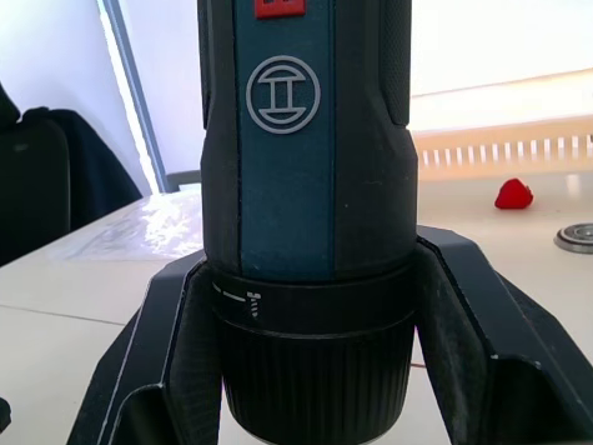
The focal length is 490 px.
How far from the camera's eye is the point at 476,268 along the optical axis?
7.5cm

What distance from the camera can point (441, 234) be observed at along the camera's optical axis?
0.285 ft

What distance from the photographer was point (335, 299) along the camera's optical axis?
0.08 m

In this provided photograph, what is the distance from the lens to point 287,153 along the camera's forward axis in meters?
0.07

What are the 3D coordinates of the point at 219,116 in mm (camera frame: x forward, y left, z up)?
(77, 12, 17)

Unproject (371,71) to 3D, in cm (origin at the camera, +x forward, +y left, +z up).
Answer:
(7.3, -1.1, 2.2)

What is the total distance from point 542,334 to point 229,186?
0.05m

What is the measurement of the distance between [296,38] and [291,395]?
0.06 m

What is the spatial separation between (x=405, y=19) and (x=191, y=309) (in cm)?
5.5

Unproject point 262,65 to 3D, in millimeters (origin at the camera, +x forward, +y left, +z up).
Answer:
(73, 5, 23)

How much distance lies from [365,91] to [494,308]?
0.04 m

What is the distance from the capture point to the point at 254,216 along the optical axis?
77 mm

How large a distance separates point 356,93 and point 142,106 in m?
0.99

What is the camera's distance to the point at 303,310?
0.253ft

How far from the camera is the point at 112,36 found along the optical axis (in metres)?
0.97

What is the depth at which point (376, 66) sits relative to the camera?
0.242 ft

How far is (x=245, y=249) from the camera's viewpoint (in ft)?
0.26

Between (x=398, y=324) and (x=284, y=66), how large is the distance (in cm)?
4.6
